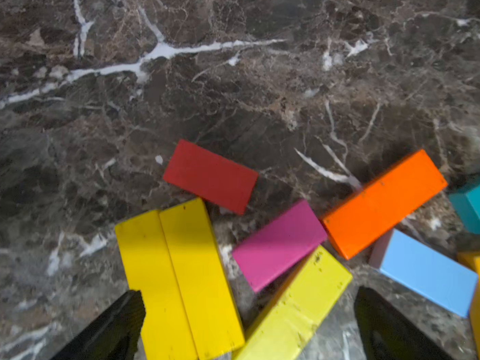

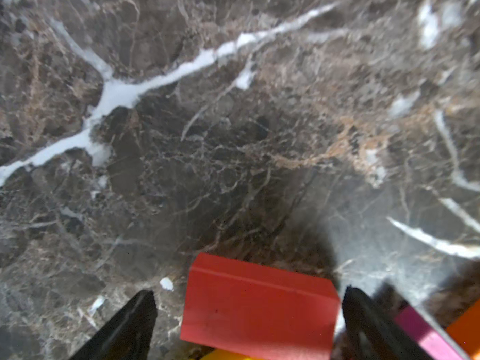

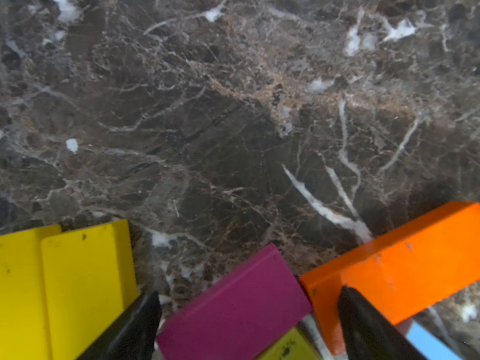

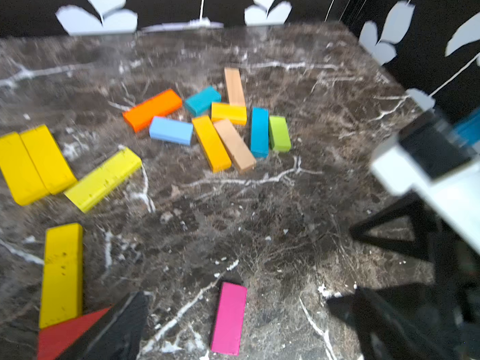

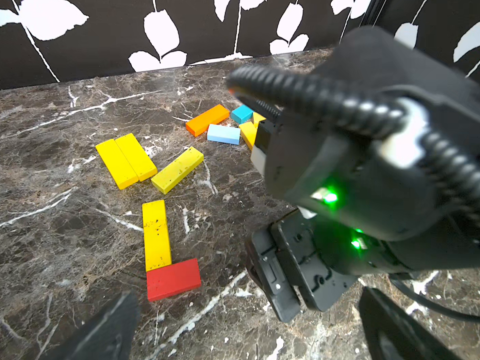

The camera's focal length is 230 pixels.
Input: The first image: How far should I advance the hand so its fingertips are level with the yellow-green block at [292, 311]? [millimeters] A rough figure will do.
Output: Around 31 mm.
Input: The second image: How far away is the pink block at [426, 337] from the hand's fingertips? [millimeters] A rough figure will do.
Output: Around 69 mm.
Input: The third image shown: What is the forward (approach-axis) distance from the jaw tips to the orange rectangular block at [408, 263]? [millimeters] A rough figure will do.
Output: Around 9 mm.
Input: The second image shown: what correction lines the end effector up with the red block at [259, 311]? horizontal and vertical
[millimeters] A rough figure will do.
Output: Right by 5 mm, then down by 1 mm.
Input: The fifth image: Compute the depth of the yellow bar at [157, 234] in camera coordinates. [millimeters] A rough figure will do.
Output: Around 299 mm.
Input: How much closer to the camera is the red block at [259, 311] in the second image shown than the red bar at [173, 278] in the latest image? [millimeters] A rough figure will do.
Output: 178 mm.
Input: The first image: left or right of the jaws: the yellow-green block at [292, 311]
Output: Right.
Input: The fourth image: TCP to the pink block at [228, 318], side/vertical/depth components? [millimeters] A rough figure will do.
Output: Left by 18 mm, then down by 156 mm, then forward by 88 mm.
